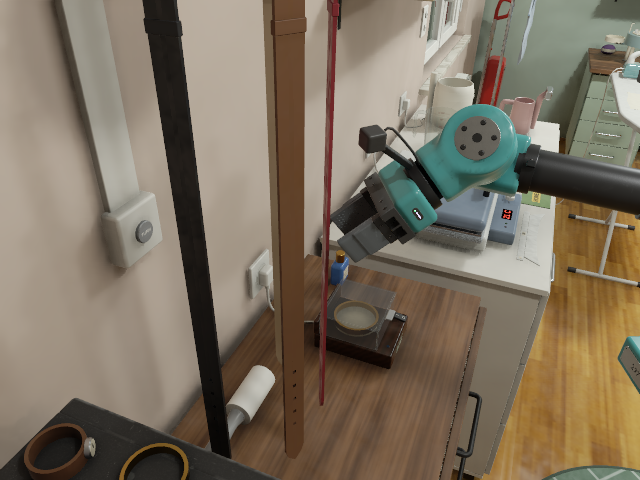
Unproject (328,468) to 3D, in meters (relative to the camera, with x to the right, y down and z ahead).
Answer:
(0.014, 0.385, 0.881)

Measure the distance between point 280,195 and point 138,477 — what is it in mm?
327

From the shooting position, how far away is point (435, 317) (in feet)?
3.955

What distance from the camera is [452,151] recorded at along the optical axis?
0.593m

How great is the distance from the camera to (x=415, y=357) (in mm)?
1099

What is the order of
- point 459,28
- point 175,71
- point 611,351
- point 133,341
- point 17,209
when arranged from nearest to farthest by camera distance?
point 175,71, point 17,209, point 133,341, point 611,351, point 459,28

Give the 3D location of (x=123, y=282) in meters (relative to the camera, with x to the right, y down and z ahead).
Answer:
(-0.281, 0.061, 0.746)

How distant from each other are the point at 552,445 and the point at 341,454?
1382mm

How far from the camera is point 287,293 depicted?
1.913ft

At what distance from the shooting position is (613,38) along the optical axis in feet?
11.627

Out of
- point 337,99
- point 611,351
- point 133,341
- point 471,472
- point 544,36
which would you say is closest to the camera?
point 133,341

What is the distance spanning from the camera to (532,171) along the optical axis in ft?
2.094

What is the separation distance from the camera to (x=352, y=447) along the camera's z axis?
91.6cm

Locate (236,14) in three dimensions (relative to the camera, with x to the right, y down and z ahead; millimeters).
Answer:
(-138, -373, 864)

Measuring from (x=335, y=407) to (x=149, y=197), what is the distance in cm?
53.3

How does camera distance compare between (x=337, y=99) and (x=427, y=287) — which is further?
(x=337, y=99)

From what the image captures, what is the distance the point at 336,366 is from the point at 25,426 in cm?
58.9

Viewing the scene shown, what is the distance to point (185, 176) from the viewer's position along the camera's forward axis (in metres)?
0.492

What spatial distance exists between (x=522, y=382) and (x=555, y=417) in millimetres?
190

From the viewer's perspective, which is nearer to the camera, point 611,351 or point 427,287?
point 427,287

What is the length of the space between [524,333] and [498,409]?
12.25 inches

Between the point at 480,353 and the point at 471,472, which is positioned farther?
the point at 471,472

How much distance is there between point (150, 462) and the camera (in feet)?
1.820
